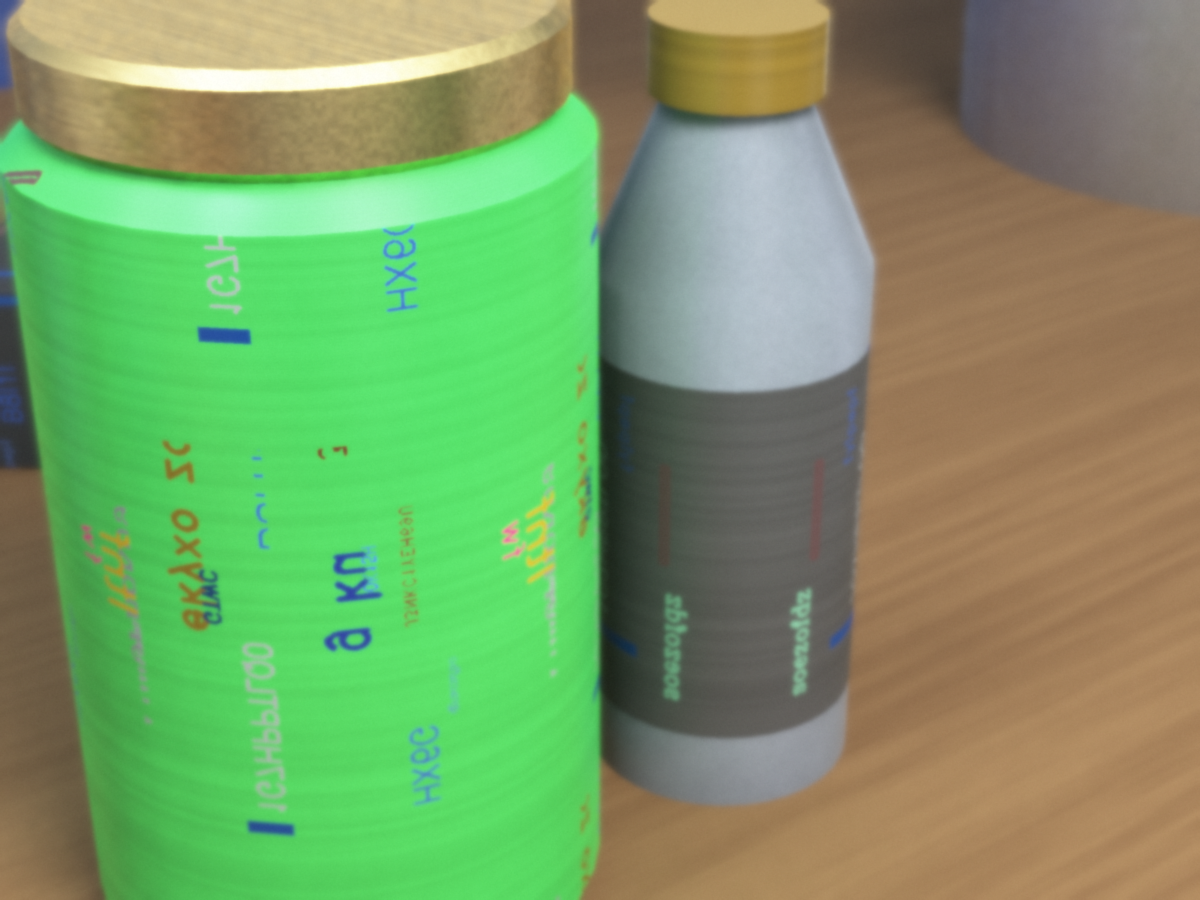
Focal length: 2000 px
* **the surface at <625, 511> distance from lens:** 35 centimetres
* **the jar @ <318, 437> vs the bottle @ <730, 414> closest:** The jar
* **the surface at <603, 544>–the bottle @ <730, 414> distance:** 4 centimetres
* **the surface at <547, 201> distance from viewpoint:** 27 centimetres
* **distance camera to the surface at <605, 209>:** 65 centimetres
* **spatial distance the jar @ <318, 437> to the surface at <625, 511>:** 9 centimetres
